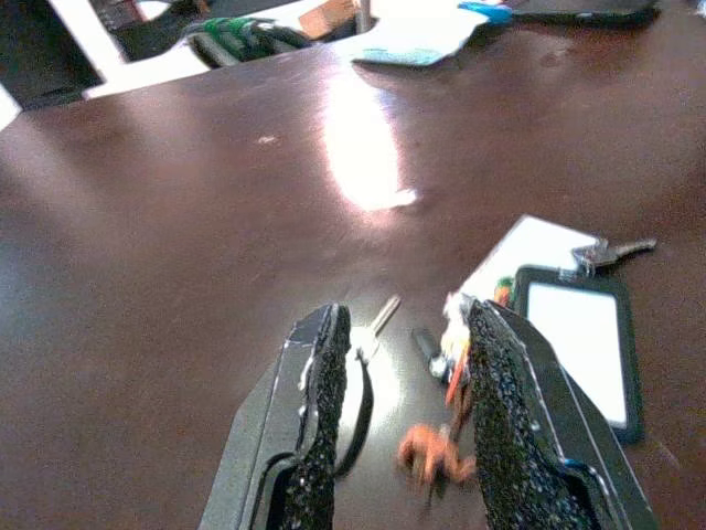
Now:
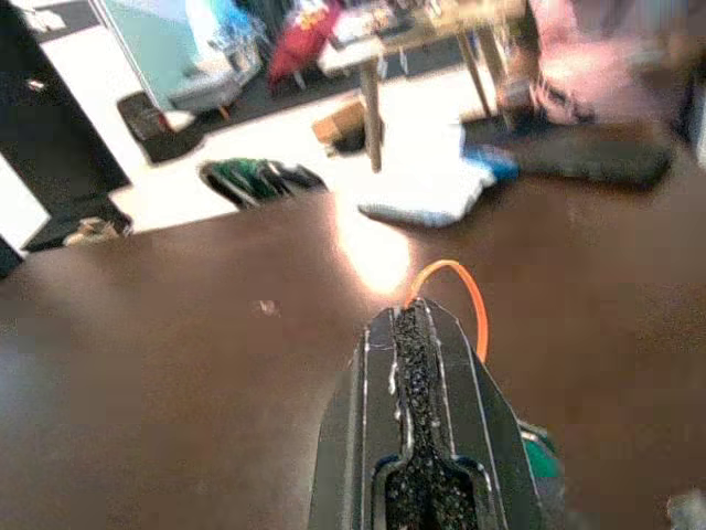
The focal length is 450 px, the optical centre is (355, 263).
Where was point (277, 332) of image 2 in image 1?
[278, 153]
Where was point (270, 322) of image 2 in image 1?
[271, 146]
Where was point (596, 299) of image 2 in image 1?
[572, 111]
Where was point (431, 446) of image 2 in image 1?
on the gripper
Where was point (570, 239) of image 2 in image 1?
[555, 69]
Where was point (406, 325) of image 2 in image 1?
on the gripper
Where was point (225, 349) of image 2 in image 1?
[229, 168]
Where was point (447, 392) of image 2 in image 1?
on the gripper
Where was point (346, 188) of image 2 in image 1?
[341, 42]
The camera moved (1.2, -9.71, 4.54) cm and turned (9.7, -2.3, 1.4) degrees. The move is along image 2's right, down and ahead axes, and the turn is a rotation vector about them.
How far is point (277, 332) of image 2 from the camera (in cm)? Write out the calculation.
In image 1: (278, 153)
Lens distortion: small
Corrected for the turn = (278, 153) rotated by (-9.7, 2.3, -1.4) degrees = (297, 233)
Parallax in y = 233 - 332 = -99 px
Pixels from centre = 233 - 263 = -30 px
Depth = (focal length * move down - pixels from centre * move ahead) / parallax = (450 * (-9.71) - (-30) * 4.54) / (-99) = (-4369.5 - (-136.2)) / (-99) = -4233.3 / (-99) = 42.8 cm
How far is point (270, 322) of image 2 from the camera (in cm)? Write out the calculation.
In image 1: (271, 146)
Lens distortion: small
Corrected for the turn = (271, 146) rotated by (-9.7, 2.3, -1.4) degrees = (290, 227)
Parallax in y = 227 - 322 = -95 px
Pixels from centre = 227 - 263 = -36 px
Depth = (focal length * move down - pixels from centre * move ahead) / parallax = (450 * (-9.71) - (-36) * 4.54) / (-95) = (-4369.5 - (-163.44)) / (-95) = -4206.06 / (-95) = 44.3 cm
